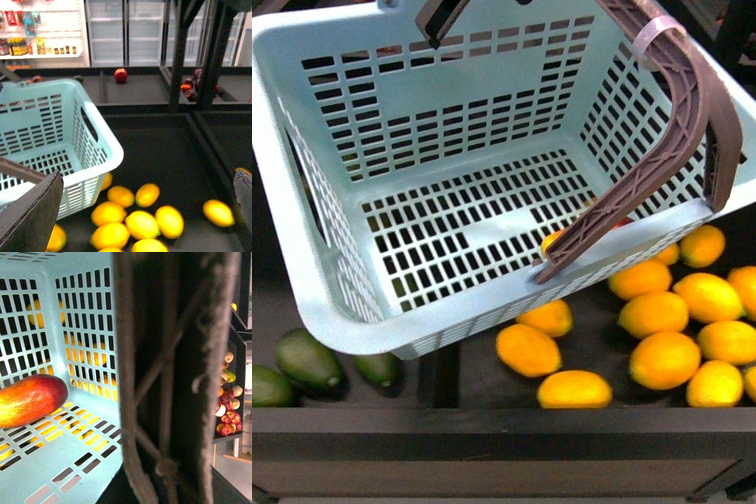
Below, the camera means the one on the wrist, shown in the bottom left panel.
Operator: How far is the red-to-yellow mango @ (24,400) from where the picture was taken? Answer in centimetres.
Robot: Around 26.0 centimetres
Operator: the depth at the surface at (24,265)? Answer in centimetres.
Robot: Around 26.9 centimetres
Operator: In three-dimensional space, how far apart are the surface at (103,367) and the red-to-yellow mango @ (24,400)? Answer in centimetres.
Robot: Around 11.0 centimetres
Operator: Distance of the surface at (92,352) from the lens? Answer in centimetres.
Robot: Around 30.3 centimetres
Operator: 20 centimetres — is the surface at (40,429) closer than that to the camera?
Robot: No
